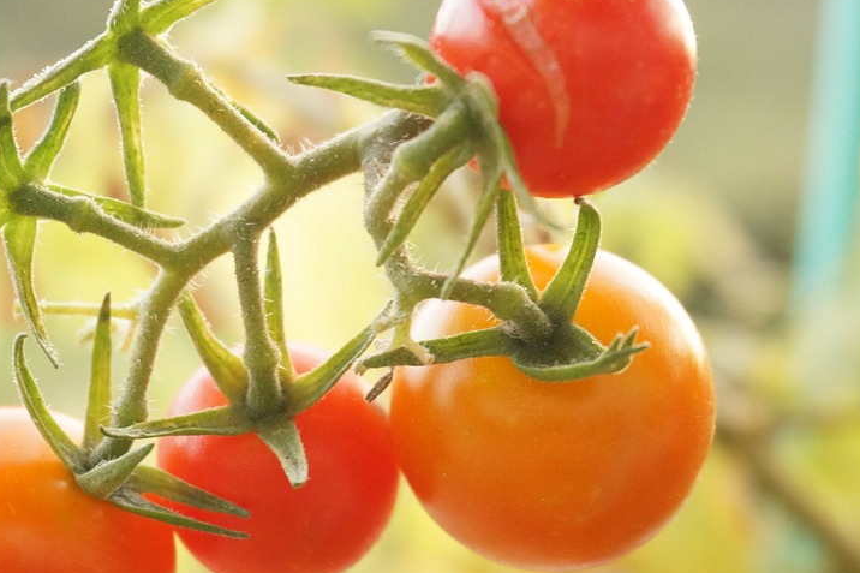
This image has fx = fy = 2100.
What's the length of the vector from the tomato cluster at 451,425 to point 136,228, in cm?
Close to 3 cm.
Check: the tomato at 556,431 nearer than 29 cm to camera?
yes
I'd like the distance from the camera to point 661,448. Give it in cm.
I'd say 18 cm.
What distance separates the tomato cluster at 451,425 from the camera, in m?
Looks like 0.18 m.
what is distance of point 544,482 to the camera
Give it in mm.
Its depth is about 175 mm.
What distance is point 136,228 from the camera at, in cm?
The camera is 17 cm from point 136,228.
